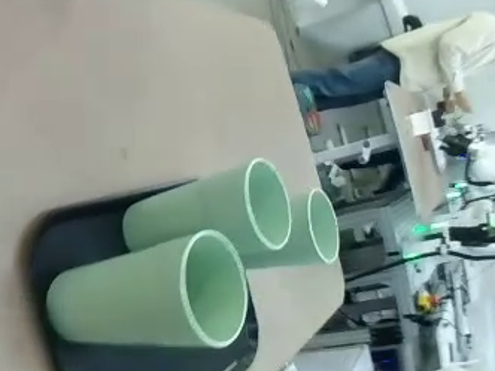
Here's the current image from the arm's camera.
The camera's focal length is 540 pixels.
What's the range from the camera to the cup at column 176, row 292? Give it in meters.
around 0.366 meters
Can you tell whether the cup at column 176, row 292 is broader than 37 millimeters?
yes
